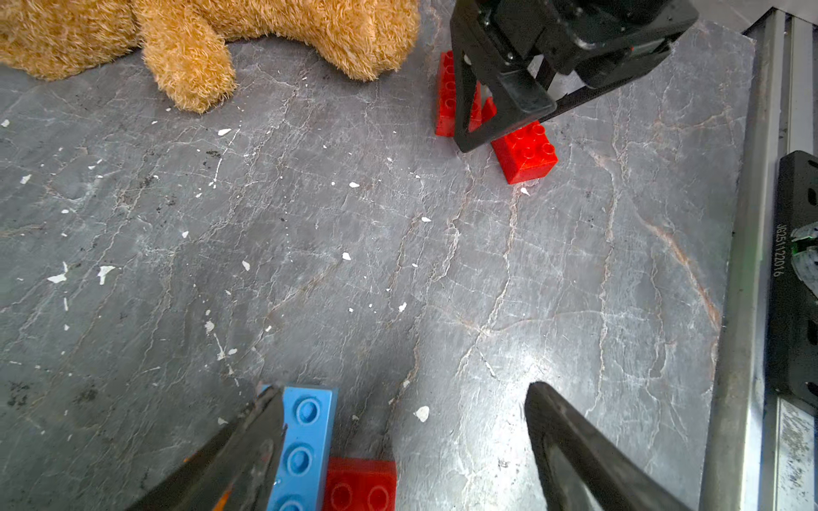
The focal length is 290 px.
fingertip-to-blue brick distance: 2.0 in.
